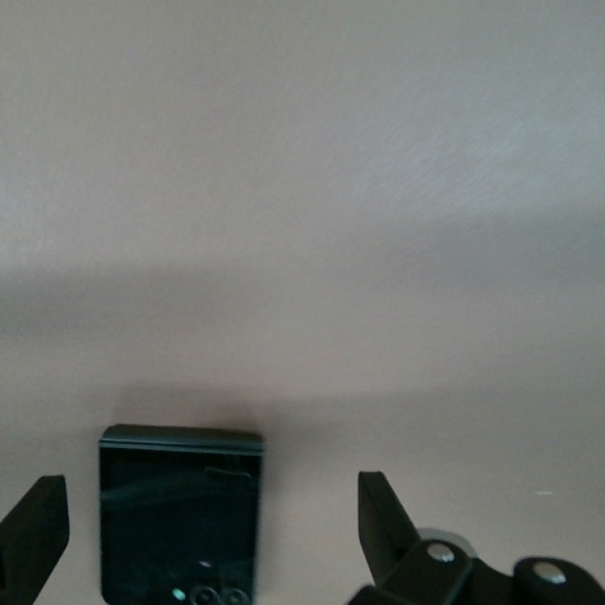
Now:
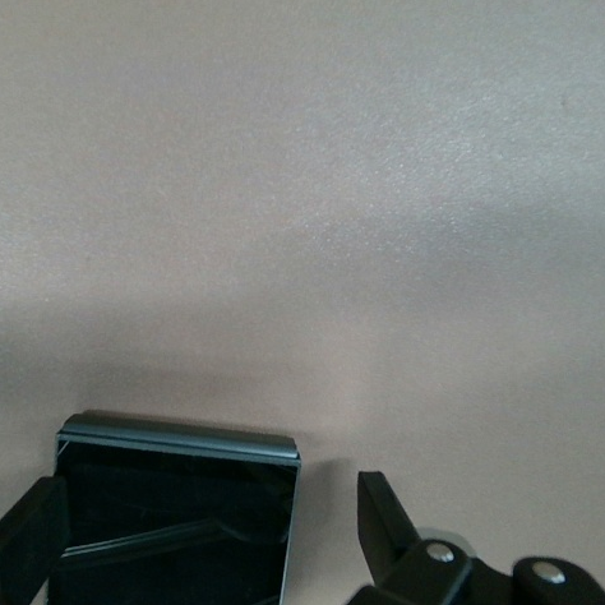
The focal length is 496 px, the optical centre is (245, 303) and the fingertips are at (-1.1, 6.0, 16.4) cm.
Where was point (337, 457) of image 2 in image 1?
[330, 444]
